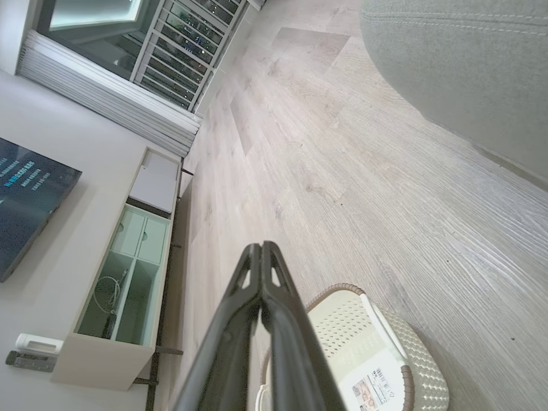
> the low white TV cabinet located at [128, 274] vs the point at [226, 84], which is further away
The point at [226, 84]
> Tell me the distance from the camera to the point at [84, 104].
Roughly 3.41 meters
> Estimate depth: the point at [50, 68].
Roughly 3.15 meters
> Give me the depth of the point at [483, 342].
Roughly 0.43 meters
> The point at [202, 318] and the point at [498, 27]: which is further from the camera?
The point at [202, 318]
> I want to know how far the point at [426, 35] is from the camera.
Roughly 0.27 meters
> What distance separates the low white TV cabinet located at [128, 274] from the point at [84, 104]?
Roughly 2.99 meters
